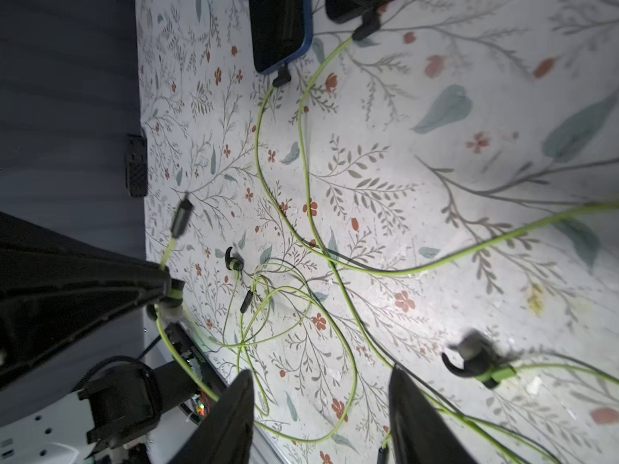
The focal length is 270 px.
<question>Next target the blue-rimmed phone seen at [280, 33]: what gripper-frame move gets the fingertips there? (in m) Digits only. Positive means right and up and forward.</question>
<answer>(-0.039, 0.127, 0.203)</answer>
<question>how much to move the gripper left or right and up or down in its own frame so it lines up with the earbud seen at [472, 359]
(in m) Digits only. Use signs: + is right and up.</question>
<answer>(0.080, -0.036)</answer>
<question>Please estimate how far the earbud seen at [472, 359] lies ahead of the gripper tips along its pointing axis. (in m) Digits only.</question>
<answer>0.041</answer>
